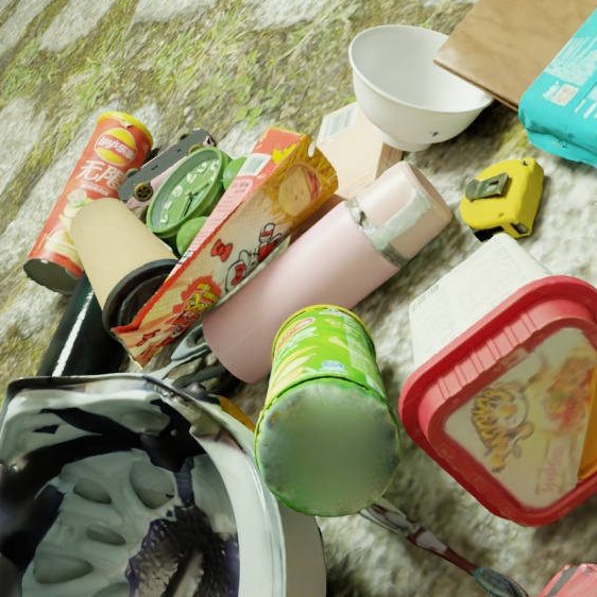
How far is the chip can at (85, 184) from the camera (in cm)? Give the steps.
Edge pixels: (133, 117), (46, 287)
Actual size across the line of sight ≈ 21.9 cm
Size in the image = √((133 − 46)² + (287 − 117)²) = 191 px
Focal length ≈ 970 px
Distance = focal length × actual size ÷ size in the image = 970 × 21.9 ÷ 191 = 111.2 cm
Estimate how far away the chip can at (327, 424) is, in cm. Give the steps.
Edge pixels: (327, 304), (327, 517)
Actual size across the line of sight ≈ 12.2 cm
Size in the image = 517 − 304 = 213 px
Distance = focal length × actual size ÷ size in the image = 970 × 12.2 ÷ 213 = 55.6 cm
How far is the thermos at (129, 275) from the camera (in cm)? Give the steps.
Edge pixels: (71, 219), (152, 297)
Actual size across the line of sight ≈ 10.1 cm
Size in the image = √((152 − 71)² + (297 − 219)²) = 112 px
Distance = focal length × actual size ÷ size in the image = 970 × 10.1 ÷ 112 = 87.5 cm
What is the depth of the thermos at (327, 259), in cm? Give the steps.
Edge pixels: (215, 357), (432, 183)
Actual size across the line of sight ≈ 20.2 cm
Size in the image = √((432 − 215)² + (357 − 183)²) = 278 px
Distance = focal length × actual size ÷ size in the image = 970 × 20.2 ÷ 278 = 70.5 cm
